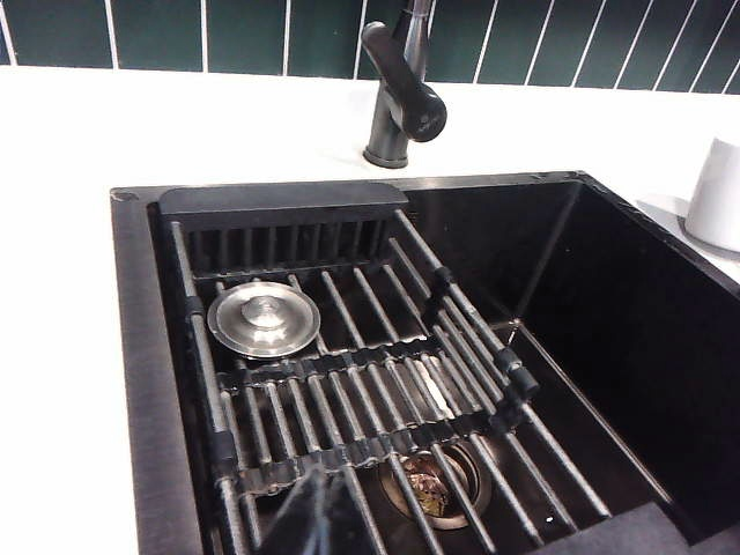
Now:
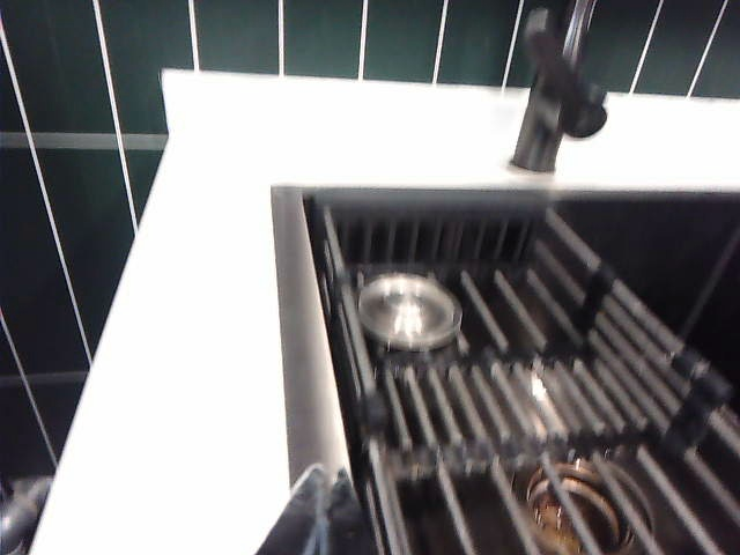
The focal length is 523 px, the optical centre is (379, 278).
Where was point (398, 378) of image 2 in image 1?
[259, 394]
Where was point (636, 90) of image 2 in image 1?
[479, 81]
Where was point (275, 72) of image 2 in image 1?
[108, 66]
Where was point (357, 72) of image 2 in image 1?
[201, 64]
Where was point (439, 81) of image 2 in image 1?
[290, 74]
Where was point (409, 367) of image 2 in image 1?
[270, 381]
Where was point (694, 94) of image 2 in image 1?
[530, 83]
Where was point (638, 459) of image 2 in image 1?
[471, 441]
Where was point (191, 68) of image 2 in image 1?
[6, 62]
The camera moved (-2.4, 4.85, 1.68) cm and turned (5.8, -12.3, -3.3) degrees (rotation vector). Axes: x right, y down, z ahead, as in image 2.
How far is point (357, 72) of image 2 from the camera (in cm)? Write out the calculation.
Match in image 1: (201, 64)
Lens distortion: small
Corrected for the turn = (201, 64) rotated by (-5.8, 12.3, 3.3) degrees = (333, 126)
Disparity in y = 126 - 72 = 54 px
Pixels from centre = 126 - 278 = -152 px
Depth = (focal length × move down - pixels from centre × move ahead) / disparity = (523 × 4.85 - (-152) × 1.68) / 54 = (2536.55 - (-255.36)) / 54 = 2791.91 / 54 = 51.7 cm
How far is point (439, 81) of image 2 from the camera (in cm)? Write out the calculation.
Match in image 1: (290, 74)
Lens distortion: small
Corrected for the turn = (290, 74) rotated by (-5.8, 12.3, 3.3) degrees = (414, 133)
Disparity in y = 133 - 81 = 52 px
Pixels from centre = 133 - 278 = -145 px
Depth = (focal length × move down - pixels from centre × move ahead) / disparity = (523 × 4.85 - (-145) × 1.68) / 52 = (2536.55 - (-243.6)) / 52 = 2780.15 / 52 = 53.5 cm
